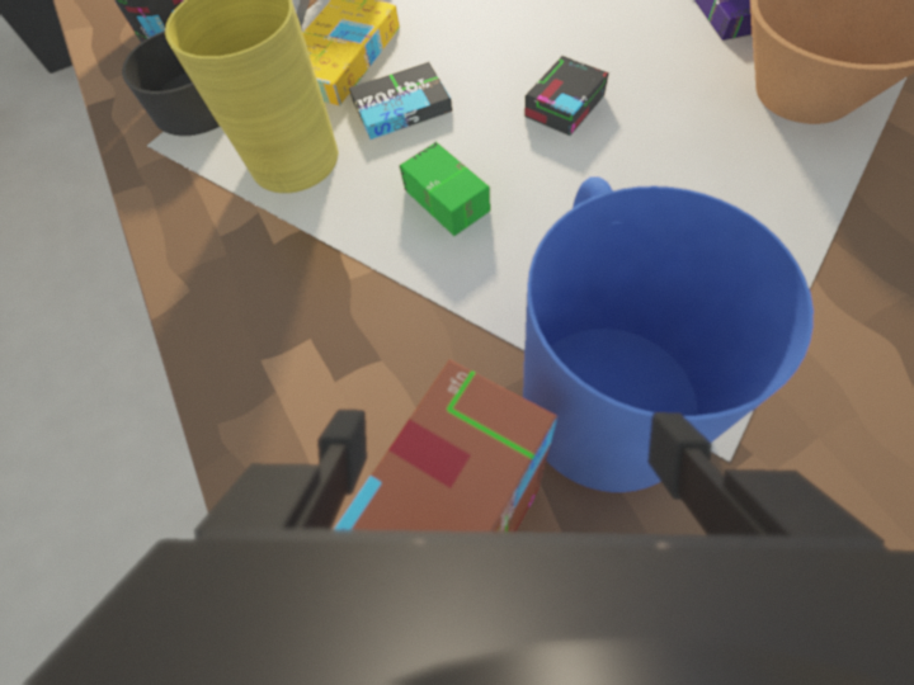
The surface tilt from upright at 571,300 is 1 degree.
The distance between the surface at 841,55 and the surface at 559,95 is 0.206 m.
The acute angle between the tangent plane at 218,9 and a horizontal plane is 89 degrees.
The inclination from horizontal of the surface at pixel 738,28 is 90 degrees.
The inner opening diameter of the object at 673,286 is 0.093 m.
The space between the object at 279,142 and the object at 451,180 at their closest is 0.057 m.
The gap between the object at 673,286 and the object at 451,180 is 0.074 m.
